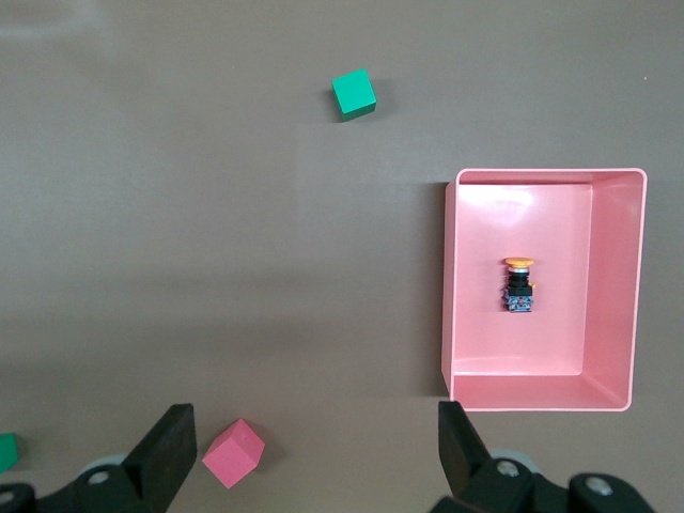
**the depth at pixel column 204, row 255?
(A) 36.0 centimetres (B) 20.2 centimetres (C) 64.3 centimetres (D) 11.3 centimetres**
(C)

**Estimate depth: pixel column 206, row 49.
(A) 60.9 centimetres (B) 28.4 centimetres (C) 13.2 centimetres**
(A)

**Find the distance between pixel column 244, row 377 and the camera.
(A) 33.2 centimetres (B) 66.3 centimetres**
(B)

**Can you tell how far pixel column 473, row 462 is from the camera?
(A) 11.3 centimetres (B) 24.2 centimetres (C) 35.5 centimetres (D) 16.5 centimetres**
(A)

